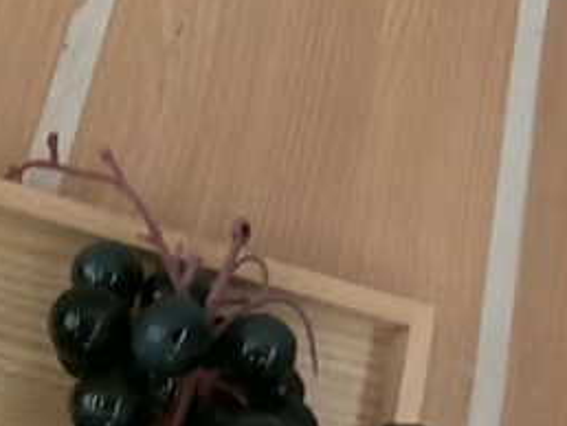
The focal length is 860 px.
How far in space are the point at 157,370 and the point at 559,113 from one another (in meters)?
0.200

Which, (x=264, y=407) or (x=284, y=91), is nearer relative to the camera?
(x=264, y=407)

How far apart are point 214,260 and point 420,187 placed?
0.092 m

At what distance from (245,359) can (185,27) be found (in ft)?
0.421

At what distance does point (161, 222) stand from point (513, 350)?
5.19 inches

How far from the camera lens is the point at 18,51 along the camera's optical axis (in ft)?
0.916

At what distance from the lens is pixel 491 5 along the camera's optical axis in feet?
1.118

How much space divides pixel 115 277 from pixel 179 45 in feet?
0.331

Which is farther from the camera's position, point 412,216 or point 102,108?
point 412,216

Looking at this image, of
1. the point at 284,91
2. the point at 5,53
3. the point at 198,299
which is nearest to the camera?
the point at 198,299

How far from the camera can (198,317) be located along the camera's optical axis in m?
0.218

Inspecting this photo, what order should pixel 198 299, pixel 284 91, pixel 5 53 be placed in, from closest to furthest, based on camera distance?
pixel 198 299 → pixel 5 53 → pixel 284 91

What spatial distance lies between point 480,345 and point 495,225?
0.045 metres

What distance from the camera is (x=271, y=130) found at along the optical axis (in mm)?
299

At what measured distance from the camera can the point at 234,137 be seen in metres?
0.294

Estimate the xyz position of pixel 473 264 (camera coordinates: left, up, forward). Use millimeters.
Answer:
(-68, -19, 309)

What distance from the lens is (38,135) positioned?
0.274 metres

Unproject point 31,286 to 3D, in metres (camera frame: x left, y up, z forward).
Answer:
(0.076, -0.022, 0.252)

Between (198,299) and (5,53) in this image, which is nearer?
(198,299)

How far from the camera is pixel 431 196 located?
0.311 meters

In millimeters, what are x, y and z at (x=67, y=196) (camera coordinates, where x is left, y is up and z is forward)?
(70, 5, 272)

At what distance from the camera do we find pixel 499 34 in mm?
339

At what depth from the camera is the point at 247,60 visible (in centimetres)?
30.3
